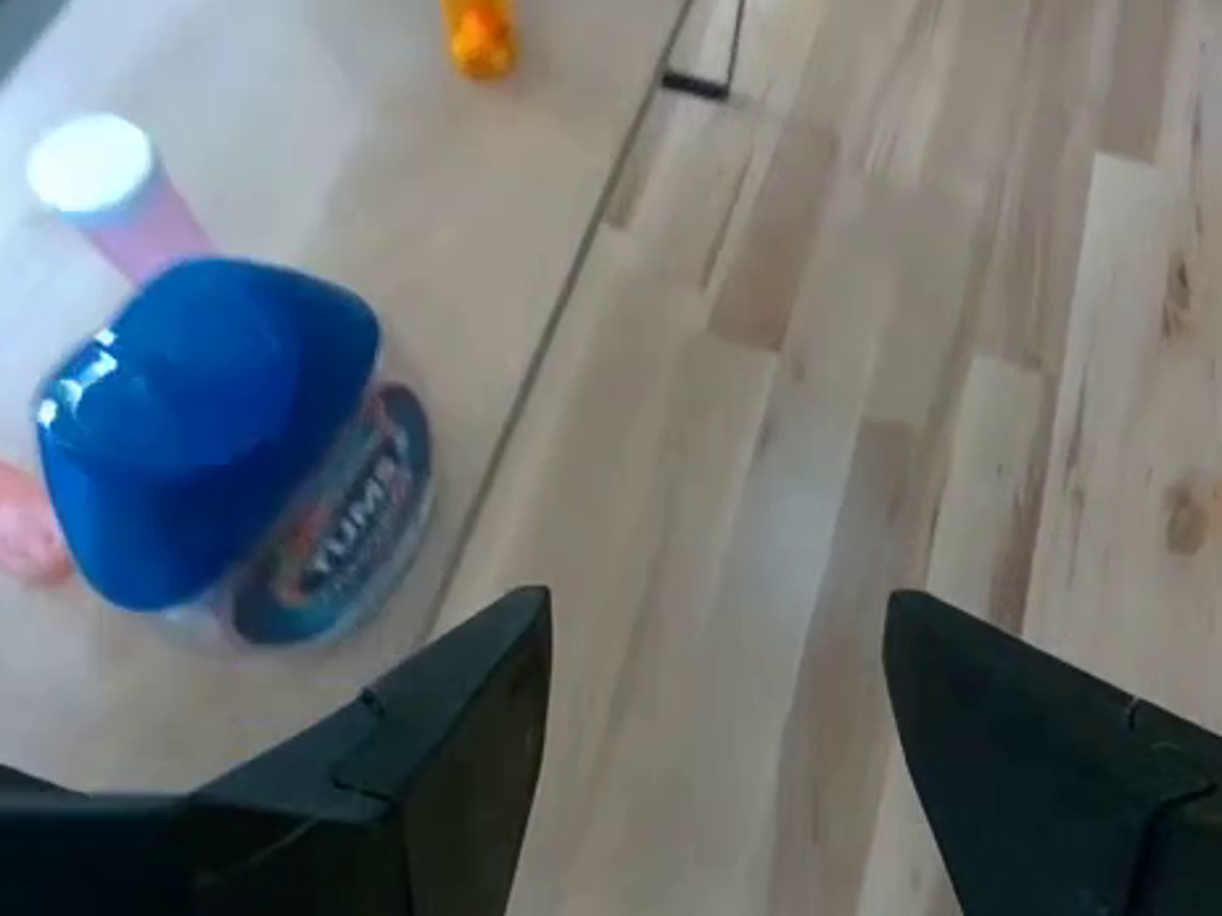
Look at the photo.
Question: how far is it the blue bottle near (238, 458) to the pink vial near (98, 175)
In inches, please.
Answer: about 3.8 in

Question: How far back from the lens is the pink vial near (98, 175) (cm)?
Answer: about 18.6 cm

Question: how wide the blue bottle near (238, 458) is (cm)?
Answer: about 8.4 cm

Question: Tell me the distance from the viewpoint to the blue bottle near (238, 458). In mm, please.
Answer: about 138 mm

